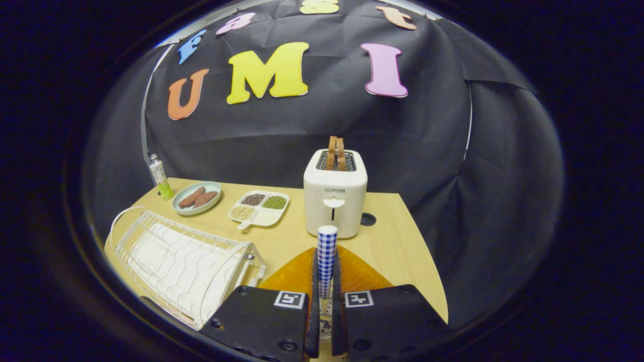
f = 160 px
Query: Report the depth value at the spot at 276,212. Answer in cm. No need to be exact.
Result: Maybe 42 centimeters.
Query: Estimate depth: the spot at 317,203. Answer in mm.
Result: Close to 294 millimeters.
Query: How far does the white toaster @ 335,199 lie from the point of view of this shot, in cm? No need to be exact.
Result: That's 28 centimeters.
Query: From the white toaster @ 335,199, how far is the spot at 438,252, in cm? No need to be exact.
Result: 78 centimeters
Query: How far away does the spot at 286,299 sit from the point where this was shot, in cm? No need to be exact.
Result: Estimated at 6 centimeters.
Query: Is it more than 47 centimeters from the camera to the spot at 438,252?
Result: Yes.
